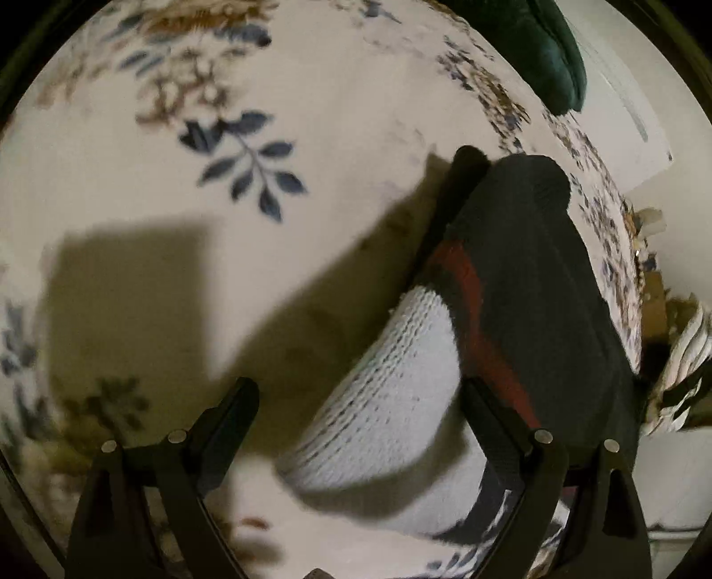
Input: What's the depth of the bed @ (x=134, y=222) in this frame?
Output: 81 millimetres
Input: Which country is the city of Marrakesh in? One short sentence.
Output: Marrakesh is in Morocco.
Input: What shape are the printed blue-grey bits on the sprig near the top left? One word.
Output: Leaf-shaped
Input: Between the bed @ (x=134, y=222) and the surface at (x=577, y=262), how far is it?
Output: 361 millimetres
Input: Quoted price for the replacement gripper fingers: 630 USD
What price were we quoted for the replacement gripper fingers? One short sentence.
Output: The quoted price was 630 USD.
Input: From the camera, how far is the surface at (x=149, y=242)?
Output: 85 millimetres
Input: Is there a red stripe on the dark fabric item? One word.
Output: Yes
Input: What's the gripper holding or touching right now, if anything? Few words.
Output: Possibly the grey-and-black fabric, by the right finger
